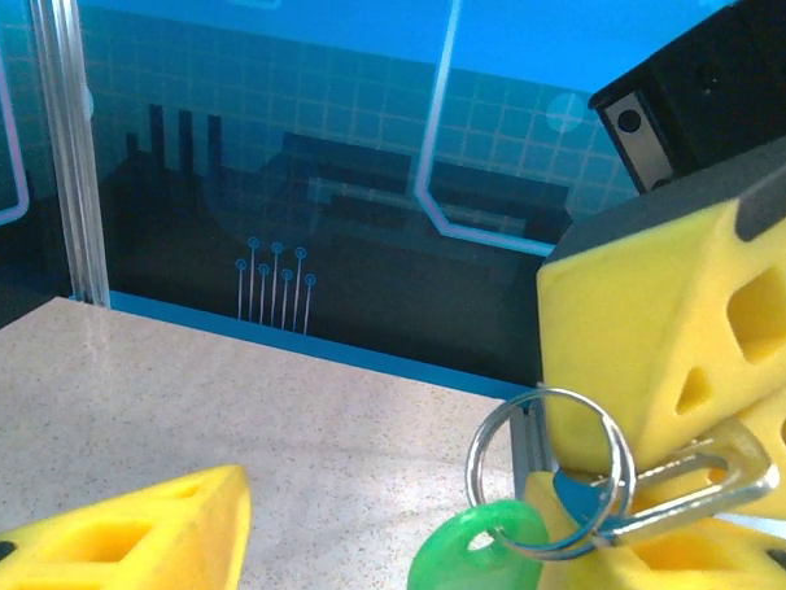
A card covers exactly one half of the image, right or left. Which half must it be if the silver key near column 695, row 477 is showing?
left
A crop window starts centred on the image; to move it farther from the silver key near column 695, row 477, should it slide left or right?
left
Tearing strips off a print of this image starting at its top, which of the green tag near column 471, row 573 or the silver key near column 695, row 477 is torn away first?
the silver key
